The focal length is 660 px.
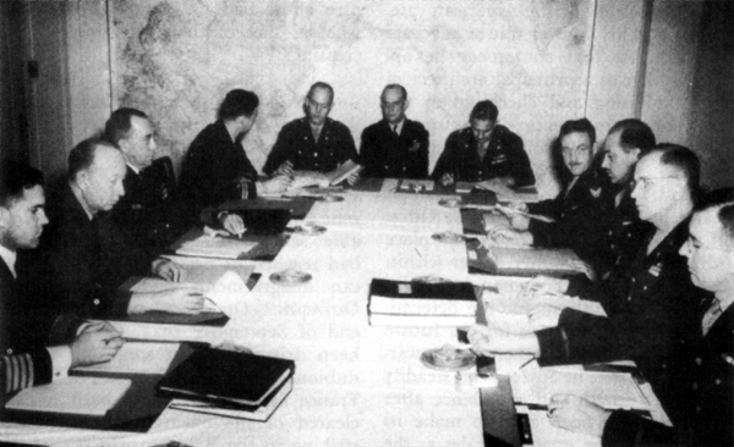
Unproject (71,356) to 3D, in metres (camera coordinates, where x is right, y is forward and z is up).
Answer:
(-0.67, 1.50, -0.30)

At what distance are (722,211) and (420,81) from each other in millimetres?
3832

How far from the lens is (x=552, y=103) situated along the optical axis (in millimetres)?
5113

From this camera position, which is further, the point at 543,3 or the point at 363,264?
the point at 543,3

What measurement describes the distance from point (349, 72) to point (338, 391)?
407cm

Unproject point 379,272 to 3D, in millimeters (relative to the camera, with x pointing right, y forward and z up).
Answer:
(44, 2295, -172)

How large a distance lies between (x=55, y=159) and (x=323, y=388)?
4196 millimetres

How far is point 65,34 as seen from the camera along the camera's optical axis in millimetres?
5051

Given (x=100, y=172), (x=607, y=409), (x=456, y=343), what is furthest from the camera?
(x=100, y=172)

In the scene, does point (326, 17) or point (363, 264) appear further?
point (326, 17)

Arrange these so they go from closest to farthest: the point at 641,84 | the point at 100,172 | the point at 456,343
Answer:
the point at 456,343
the point at 100,172
the point at 641,84

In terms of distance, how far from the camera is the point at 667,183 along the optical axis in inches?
79.7

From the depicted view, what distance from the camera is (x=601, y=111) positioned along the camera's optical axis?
507 centimetres

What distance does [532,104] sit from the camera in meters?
5.14

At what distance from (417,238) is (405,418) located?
1.43 metres

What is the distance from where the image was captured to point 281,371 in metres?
1.41

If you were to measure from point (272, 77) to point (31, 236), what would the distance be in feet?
12.0

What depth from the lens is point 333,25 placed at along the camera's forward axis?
5133 millimetres

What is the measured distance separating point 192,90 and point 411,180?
2200 millimetres

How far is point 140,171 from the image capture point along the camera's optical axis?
9.93 ft

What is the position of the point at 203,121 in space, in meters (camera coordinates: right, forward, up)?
(-1.34, 5.42, 0.84)

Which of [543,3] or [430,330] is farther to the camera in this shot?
[543,3]

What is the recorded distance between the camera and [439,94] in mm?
5195
